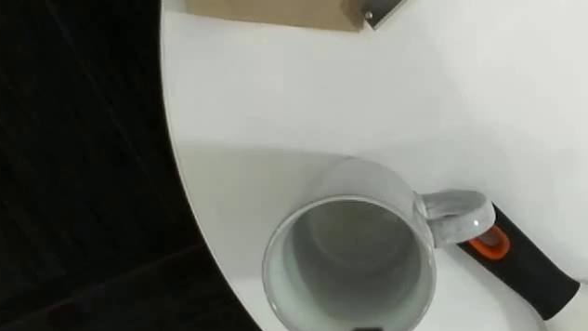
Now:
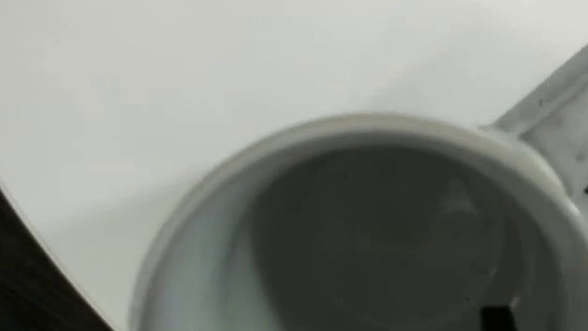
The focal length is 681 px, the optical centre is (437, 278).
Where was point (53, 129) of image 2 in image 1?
[210, 102]
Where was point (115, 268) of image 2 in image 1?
[209, 178]
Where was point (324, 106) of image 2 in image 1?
[345, 147]
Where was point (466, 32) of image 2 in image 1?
[424, 142]
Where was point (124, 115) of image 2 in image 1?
[248, 110]
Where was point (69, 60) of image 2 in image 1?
[233, 75]
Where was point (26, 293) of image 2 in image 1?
out of view
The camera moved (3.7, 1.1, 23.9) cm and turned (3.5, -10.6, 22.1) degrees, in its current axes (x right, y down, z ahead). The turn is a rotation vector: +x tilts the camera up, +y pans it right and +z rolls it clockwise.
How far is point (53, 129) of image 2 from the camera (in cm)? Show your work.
In image 1: (210, 102)
Lens distortion: small
Corrected for the turn = (210, 102) rotated by (-3.5, 10.6, -22.1) degrees = (304, 221)
Parallax in x = 304 - 53 = 251 px
Pixels from centre = 304 - 437 = -133 px
Depth = (focal length * move right - pixels from centre * move ahead) / parallax = (681 * 3.7 - (-133) * 23.9) / 251 = (2519.7 - (-3178.7)) / 251 = 5698.4 / 251 = 22.7 cm
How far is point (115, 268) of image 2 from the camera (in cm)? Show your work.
In image 1: (209, 178)
Lens distortion: small
Corrected for the turn = (209, 178) rotated by (-3.5, 10.6, -22.1) degrees = (328, 288)
Parallax in x = 328 - 115 = 213 px
Pixels from centre = 328 - 437 = -109 px
Depth = (focal length * move right - pixels from centre * move ahead) / parallax = (681 * 3.7 - (-109) * 23.9) / 213 = (2519.7 - (-2605.1)) / 213 = 5124.8 / 213 = 24.1 cm
